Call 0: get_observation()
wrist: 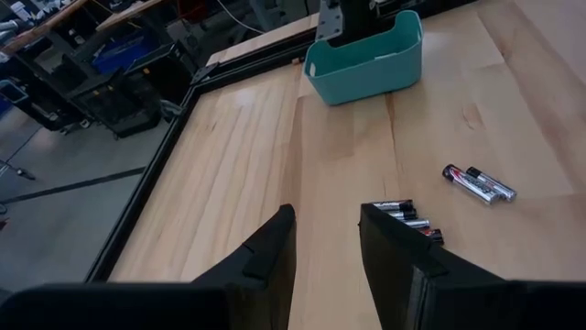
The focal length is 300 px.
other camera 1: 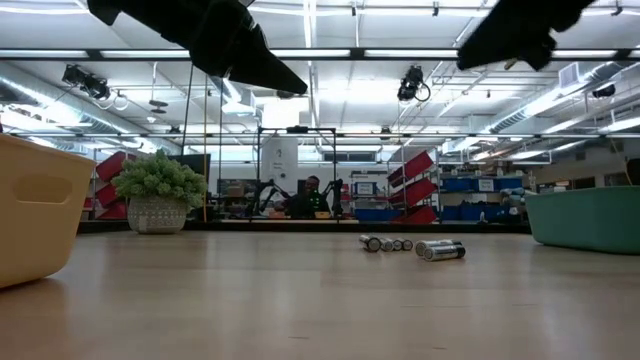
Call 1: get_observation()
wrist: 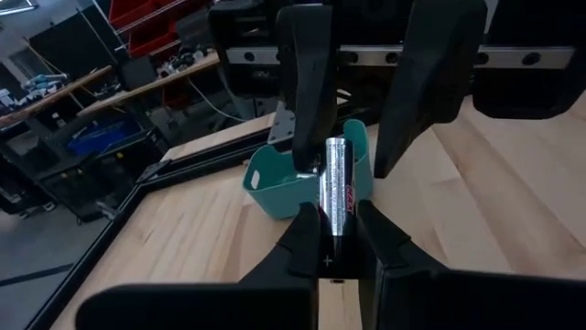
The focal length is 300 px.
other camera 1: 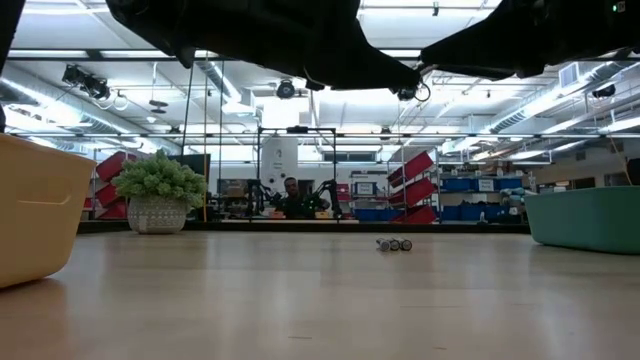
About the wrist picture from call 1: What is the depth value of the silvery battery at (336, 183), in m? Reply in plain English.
The silvery battery at (336, 183) sits about 0.10 m away.
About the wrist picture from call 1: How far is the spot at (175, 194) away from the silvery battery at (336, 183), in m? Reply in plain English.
Somewhere around 0.50 m.
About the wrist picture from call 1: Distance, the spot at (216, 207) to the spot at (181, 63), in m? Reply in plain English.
They're about 2.37 m apart.
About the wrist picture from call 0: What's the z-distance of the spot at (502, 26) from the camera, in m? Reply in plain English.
That's 0.39 m.
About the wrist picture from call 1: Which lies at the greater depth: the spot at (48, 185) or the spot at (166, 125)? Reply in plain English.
The spot at (166, 125).
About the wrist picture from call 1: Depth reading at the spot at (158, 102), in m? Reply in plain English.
Close to 3.70 m.
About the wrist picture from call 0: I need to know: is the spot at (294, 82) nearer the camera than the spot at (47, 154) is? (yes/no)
Yes.
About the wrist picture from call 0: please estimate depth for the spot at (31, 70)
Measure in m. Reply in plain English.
Close to 3.03 m.
